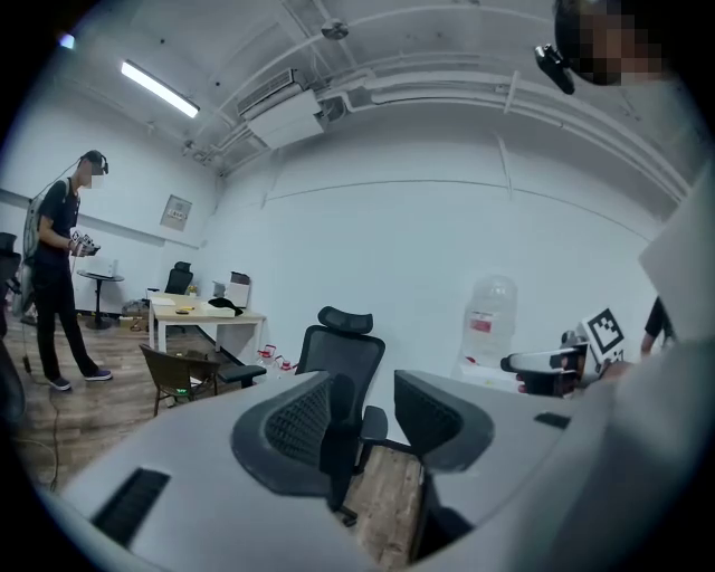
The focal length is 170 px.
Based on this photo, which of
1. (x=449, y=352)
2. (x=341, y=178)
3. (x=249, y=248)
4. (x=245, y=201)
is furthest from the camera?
(x=245, y=201)

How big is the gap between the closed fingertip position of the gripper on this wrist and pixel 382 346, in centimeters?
95.7

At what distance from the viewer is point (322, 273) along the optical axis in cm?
141.1

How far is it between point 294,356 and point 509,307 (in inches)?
64.64

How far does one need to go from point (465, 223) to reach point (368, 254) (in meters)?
0.756

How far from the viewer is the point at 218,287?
155.9 centimetres

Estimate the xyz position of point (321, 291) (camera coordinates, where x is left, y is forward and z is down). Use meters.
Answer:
(0.329, 1.392, 0.036)

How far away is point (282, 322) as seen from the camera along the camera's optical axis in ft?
4.942

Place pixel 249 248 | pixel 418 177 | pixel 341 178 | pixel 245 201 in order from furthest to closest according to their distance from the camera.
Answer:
1. pixel 245 201
2. pixel 249 248
3. pixel 341 178
4. pixel 418 177

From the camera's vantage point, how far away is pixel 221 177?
8.007 ft

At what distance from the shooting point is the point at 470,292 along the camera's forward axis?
3.279 ft

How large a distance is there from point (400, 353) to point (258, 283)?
1.595 m

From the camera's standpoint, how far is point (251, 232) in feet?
6.153

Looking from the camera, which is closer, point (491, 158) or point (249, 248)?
point (491, 158)

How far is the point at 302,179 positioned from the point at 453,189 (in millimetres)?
1578

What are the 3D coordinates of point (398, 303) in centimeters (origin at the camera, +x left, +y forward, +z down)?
(-26.5, 116.3, 11.6)

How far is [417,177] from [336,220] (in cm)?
78.6

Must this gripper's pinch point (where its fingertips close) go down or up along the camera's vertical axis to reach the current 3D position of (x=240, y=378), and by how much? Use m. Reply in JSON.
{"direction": "down", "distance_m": 0.316}

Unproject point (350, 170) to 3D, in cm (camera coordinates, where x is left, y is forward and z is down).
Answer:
(10.1, 147.3, -115.2)

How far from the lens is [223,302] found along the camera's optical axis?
48.46 inches

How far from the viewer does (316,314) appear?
4.527 feet

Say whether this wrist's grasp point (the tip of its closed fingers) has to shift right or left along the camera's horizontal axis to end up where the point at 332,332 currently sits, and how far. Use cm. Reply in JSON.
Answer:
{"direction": "left", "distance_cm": 19.6}

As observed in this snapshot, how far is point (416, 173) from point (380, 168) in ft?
1.118

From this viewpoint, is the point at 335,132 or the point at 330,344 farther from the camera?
the point at 335,132

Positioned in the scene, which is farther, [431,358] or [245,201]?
[245,201]

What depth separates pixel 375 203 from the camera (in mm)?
1324

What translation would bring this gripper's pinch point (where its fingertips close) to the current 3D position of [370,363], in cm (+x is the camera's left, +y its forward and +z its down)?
(-5.0, 83.2, 40.0)
